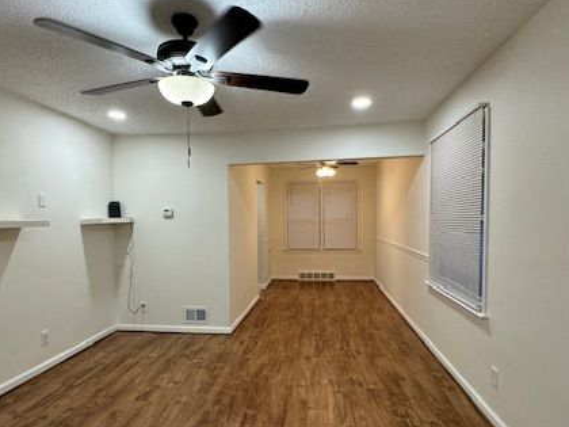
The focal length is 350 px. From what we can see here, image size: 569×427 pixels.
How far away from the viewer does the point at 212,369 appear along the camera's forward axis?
3143 mm

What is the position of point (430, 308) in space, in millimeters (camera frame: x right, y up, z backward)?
(1500, -991, -3630)

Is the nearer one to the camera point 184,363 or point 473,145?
point 473,145

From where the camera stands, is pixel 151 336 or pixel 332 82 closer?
pixel 332 82

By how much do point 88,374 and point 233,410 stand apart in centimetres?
149

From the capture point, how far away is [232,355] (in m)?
3.47

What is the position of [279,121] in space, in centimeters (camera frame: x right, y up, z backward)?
(-5, 94, -375)

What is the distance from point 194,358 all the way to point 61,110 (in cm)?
266

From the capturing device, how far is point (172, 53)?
1.84 metres

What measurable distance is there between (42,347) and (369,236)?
6.04 meters

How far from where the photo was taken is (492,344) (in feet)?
7.45

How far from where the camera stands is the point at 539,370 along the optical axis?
1.78m

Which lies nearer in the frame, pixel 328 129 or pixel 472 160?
pixel 472 160

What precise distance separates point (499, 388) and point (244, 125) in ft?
10.4

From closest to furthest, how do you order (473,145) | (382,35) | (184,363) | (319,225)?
(382,35) < (473,145) < (184,363) < (319,225)

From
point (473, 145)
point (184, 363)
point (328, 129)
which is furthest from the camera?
point (328, 129)

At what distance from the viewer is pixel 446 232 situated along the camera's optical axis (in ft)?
10.4

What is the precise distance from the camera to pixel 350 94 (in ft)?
9.82

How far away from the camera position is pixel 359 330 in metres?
4.28

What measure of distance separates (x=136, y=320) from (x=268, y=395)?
2.33 meters

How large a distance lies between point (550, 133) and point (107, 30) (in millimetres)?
2346

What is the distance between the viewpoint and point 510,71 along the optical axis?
7.06 ft

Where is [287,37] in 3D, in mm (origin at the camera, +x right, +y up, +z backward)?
(17, 988, -2070)
